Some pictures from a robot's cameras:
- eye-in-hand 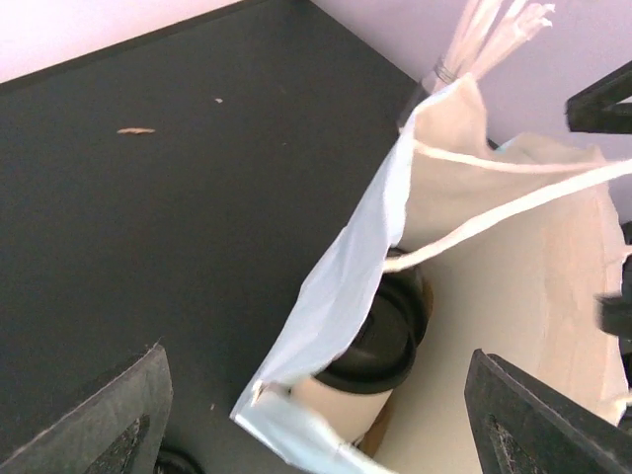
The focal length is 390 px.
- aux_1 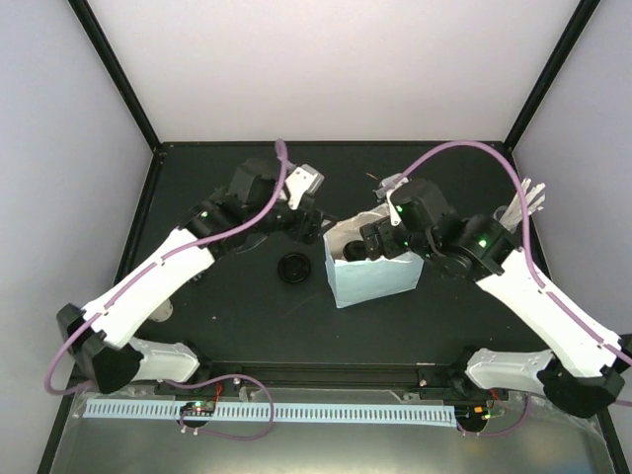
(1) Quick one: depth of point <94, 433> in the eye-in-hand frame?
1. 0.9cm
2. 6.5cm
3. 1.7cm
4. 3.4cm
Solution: 2
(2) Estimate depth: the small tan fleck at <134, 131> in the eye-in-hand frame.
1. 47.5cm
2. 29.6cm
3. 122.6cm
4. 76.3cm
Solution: 1
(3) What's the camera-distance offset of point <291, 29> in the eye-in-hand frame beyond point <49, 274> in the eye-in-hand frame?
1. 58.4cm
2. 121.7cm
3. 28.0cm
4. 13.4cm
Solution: 3
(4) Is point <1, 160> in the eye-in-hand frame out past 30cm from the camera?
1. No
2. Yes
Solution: 2
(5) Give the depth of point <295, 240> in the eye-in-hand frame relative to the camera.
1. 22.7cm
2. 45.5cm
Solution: 2
